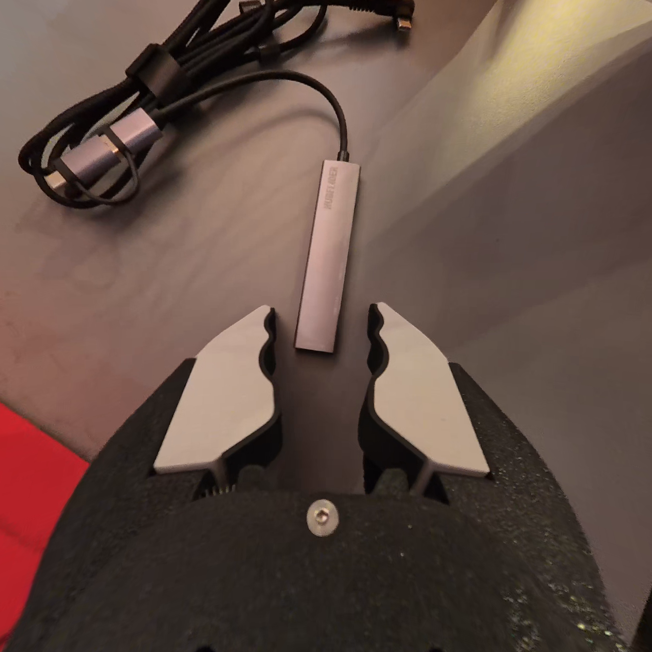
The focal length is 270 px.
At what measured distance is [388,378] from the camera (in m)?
0.085

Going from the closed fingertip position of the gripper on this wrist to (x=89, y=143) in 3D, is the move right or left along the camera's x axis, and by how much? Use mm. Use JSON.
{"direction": "left", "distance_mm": 114}

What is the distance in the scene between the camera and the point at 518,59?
0.550 ft

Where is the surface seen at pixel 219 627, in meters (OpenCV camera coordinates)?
(-0.015, 0.042, 0.038)

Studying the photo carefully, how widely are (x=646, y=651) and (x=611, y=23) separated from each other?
0.338 metres

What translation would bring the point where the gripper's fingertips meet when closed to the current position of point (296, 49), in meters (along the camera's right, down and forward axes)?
(-0.017, -0.164, 0.027)

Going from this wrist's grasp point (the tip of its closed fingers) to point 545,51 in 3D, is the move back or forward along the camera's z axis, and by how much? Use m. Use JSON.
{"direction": "forward", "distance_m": 0.024}

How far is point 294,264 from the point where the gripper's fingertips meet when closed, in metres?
0.031

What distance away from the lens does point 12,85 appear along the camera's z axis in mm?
169

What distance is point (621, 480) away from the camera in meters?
0.132

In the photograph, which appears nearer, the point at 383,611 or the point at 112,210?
the point at 383,611

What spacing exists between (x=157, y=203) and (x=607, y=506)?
11.06 inches

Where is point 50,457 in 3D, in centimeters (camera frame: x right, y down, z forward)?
(-12.3, 5.9, 12.2)

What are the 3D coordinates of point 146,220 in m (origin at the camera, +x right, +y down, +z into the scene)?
(-0.102, -0.060, 0.156)

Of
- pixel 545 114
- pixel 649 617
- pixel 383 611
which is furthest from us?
pixel 545 114

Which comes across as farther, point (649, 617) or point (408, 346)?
point (649, 617)

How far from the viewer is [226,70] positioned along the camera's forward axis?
164mm

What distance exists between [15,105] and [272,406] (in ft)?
0.828

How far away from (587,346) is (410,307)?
93mm

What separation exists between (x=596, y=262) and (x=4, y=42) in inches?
15.00

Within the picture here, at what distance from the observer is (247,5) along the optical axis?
0.162 metres

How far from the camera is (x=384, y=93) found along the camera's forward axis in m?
0.166

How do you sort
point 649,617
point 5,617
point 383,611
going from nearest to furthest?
point 383,611
point 5,617
point 649,617

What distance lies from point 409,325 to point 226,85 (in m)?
0.164

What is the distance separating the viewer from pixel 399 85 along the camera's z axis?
0.166 metres

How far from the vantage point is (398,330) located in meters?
0.108

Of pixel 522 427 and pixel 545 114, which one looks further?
pixel 545 114
